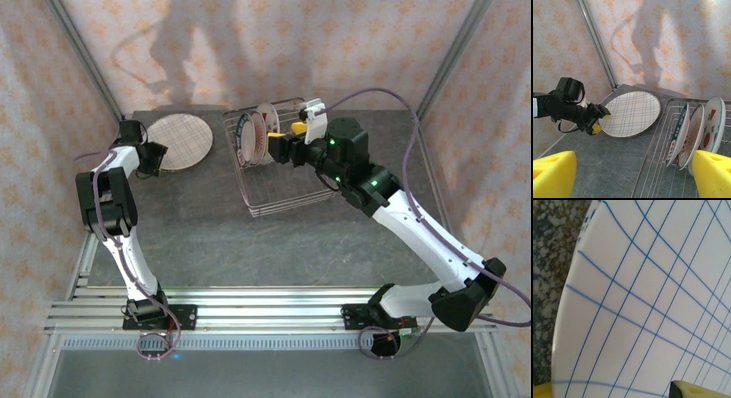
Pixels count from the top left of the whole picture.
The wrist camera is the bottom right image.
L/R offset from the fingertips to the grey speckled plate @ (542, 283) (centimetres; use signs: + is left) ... 3.2
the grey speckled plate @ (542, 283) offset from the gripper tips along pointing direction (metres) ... 0.013
